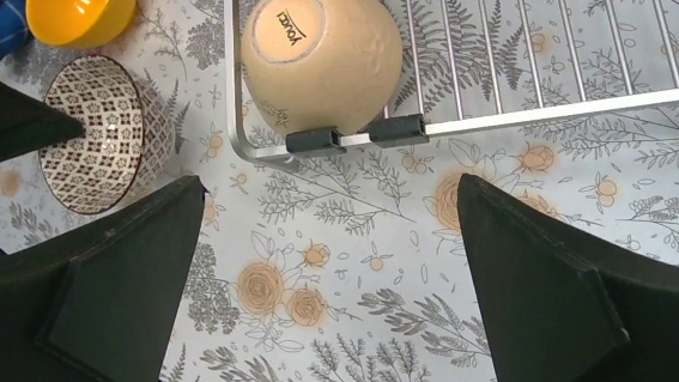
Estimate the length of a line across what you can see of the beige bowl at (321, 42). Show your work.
True span ≈ 10.0 cm
Edges: (242, 57), (401, 54)
Apparent span = √((401 − 242)² + (57 − 54)²) = 159 px
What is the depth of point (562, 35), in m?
0.32
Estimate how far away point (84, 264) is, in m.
0.08
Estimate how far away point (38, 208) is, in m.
0.47
